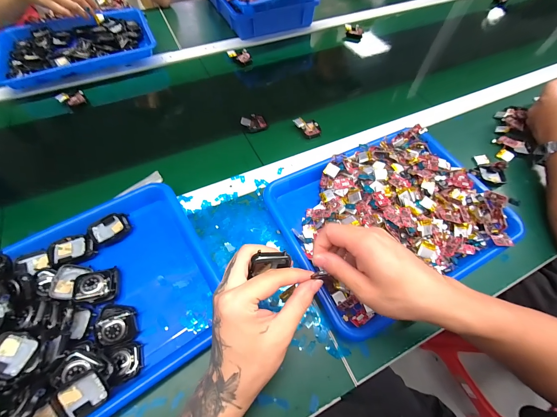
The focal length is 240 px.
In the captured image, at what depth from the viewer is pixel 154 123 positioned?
3.535 feet

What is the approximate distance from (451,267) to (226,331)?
311 millimetres

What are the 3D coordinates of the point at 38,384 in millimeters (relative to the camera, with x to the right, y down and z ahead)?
(-240, 176, 239)

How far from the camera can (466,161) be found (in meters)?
0.459

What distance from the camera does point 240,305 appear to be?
186 mm

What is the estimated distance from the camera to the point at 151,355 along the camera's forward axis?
0.285 metres

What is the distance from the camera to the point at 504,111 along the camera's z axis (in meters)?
0.511

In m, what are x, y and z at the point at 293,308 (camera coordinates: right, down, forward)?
(0.013, 0.088, 0.209)

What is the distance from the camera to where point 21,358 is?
0.814ft

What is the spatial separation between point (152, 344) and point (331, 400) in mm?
219

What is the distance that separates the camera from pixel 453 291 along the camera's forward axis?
0.696ft

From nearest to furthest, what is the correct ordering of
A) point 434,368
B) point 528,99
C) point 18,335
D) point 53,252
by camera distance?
point 18,335 < point 53,252 < point 528,99 < point 434,368

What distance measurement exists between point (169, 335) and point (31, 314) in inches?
6.04

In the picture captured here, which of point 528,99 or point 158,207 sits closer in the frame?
point 158,207

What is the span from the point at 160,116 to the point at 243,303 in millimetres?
1070

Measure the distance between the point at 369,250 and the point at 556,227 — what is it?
1.231 ft

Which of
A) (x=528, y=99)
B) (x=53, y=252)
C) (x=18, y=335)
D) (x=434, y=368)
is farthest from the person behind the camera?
(x=434, y=368)

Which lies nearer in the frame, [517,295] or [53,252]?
[53,252]

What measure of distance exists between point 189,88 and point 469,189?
0.993m

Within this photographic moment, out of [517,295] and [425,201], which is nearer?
[425,201]

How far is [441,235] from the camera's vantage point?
1.089 ft

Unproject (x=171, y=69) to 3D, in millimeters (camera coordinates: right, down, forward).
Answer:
(-264, -342, 588)

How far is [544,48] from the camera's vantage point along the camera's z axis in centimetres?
130.8
